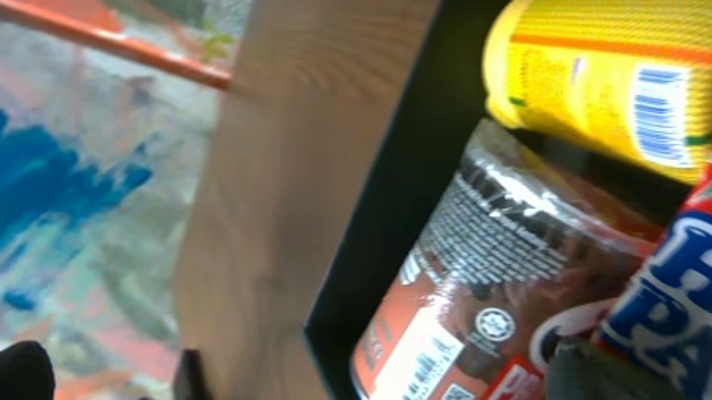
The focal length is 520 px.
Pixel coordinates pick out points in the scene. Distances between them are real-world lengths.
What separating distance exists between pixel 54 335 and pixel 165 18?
2.208 feet

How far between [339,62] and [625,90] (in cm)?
36.4

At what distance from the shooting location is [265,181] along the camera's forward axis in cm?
59.7

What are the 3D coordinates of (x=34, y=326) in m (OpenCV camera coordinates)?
(-0.645, 0.255, 0.962)

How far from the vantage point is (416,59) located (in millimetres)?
202

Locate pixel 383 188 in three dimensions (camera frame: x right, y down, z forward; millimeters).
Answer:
(11, -5, 215)

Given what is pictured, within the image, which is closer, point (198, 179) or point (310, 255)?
point (310, 255)

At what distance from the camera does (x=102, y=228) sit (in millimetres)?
955

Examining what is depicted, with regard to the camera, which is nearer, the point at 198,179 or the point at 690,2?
the point at 690,2

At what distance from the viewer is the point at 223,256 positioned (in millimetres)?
686

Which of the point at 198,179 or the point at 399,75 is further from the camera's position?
the point at 198,179

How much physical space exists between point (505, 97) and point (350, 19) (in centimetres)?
32.3

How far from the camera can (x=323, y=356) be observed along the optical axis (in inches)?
8.47

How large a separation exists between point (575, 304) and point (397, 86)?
0.248 metres

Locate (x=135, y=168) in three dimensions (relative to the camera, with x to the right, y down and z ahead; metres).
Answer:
(-0.425, -0.061, 0.945)

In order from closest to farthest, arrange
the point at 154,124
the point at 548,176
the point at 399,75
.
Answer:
the point at 548,176 < the point at 399,75 < the point at 154,124

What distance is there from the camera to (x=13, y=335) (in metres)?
0.951

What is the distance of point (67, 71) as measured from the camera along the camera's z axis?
849 mm

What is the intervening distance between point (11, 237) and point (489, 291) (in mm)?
1006

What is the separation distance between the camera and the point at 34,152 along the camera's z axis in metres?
0.866

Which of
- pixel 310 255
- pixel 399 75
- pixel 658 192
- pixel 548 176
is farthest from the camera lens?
pixel 310 255

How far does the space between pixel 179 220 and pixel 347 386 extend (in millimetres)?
883

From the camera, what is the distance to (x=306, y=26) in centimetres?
59.8
